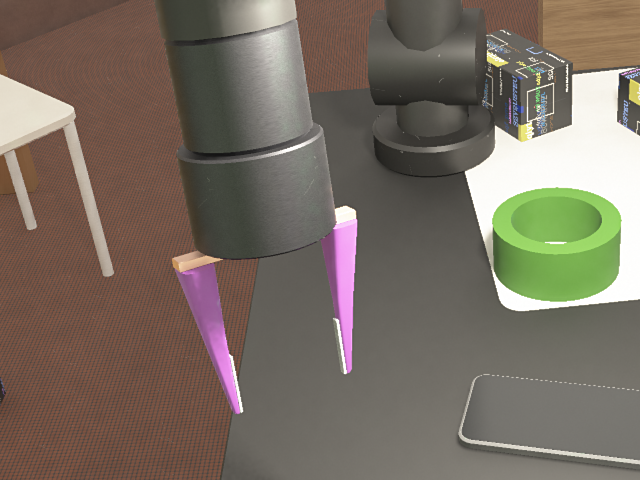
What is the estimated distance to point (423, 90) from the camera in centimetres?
105.1

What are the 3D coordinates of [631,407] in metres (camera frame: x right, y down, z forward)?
(0.223, 0.120, 0.760)

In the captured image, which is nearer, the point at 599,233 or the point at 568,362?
the point at 568,362

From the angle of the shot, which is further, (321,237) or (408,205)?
(408,205)

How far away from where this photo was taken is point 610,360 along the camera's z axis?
2.684 feet

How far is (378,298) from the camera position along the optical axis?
0.921m

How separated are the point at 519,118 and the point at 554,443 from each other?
1.523 feet

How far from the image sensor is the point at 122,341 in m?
2.460

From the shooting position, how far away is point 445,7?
100.9 cm

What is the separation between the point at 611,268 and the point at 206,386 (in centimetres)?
151.1

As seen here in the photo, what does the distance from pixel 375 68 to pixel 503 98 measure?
164mm

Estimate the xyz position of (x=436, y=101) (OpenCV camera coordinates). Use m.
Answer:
(0.117, -0.139, 1.065)

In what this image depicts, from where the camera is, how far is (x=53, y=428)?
2.230 m

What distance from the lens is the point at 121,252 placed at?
2.792m

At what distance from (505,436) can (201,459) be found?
4.689 feet

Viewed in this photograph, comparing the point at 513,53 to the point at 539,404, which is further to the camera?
the point at 513,53

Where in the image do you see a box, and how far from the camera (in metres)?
[526,86], 1.096 metres

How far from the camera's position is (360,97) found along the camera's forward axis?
4.163ft
